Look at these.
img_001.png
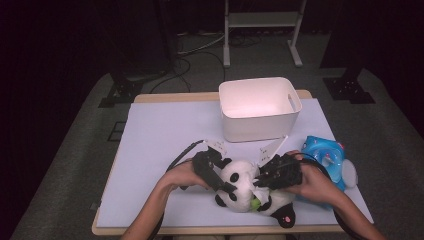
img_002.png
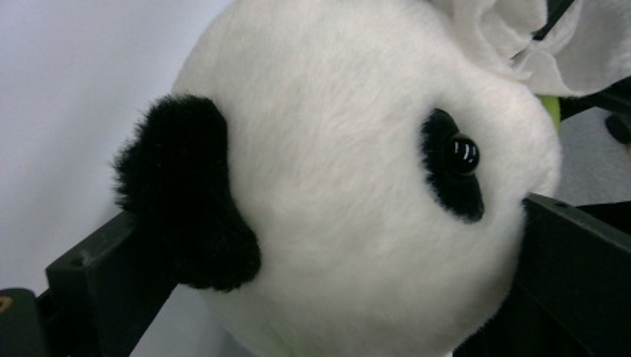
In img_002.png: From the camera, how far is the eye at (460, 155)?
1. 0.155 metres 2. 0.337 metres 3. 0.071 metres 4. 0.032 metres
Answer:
3. 0.071 metres
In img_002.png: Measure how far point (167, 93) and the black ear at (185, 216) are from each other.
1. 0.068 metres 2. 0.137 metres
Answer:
2. 0.137 metres
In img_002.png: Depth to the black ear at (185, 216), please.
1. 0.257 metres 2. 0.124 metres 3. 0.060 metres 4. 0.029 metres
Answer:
3. 0.060 metres
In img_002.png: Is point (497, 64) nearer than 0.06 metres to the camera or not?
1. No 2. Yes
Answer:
1. No
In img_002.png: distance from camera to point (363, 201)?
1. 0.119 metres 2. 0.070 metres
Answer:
2. 0.070 metres
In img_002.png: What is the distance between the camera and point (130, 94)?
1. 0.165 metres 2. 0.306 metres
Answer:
1. 0.165 metres
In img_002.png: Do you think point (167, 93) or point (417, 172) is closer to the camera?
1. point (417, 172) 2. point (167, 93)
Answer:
1. point (417, 172)
